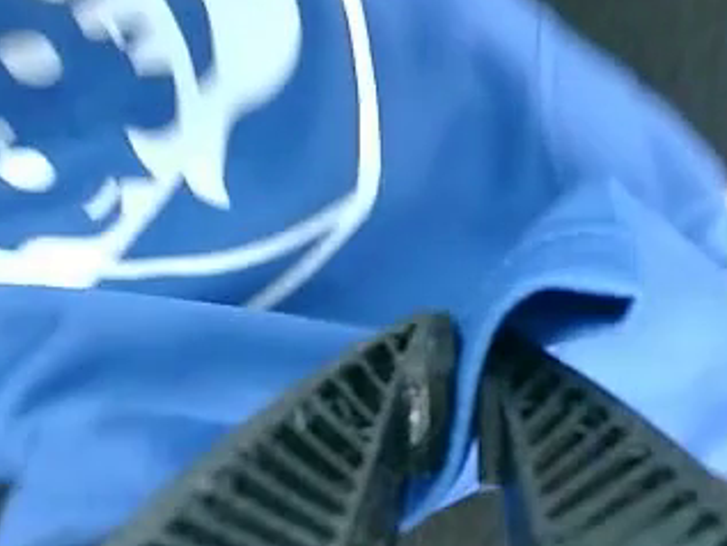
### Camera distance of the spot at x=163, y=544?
9.5 cm.

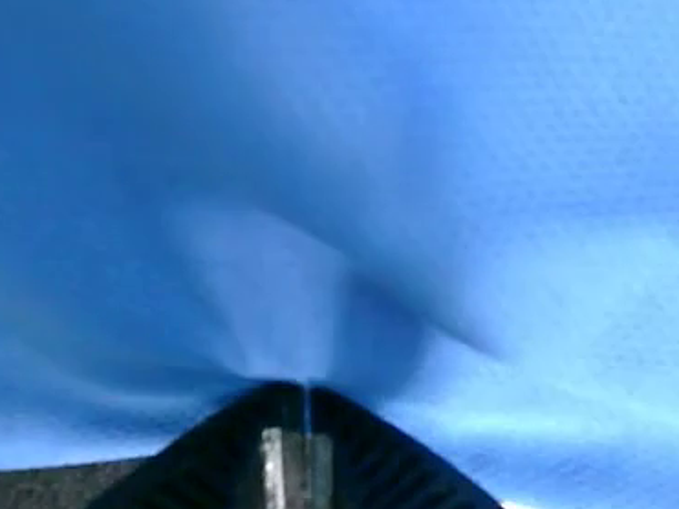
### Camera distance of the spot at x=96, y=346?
12.5 cm.

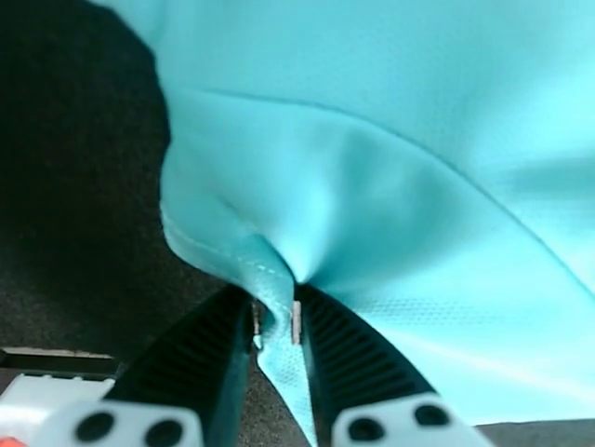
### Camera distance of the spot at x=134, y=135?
9.5 cm.

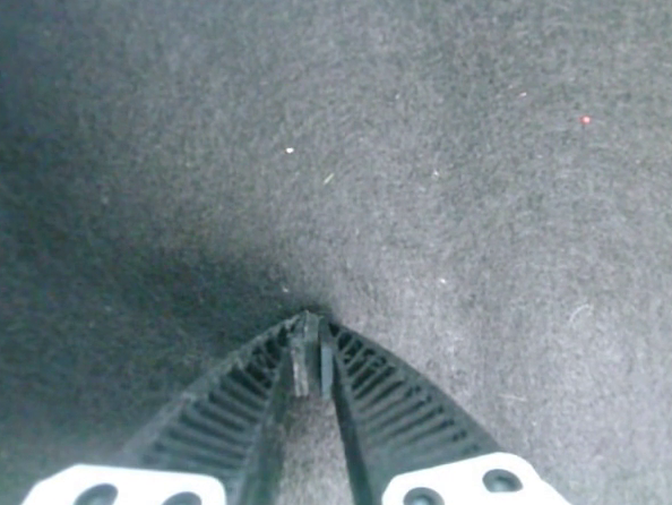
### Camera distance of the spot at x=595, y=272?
12.6 cm.

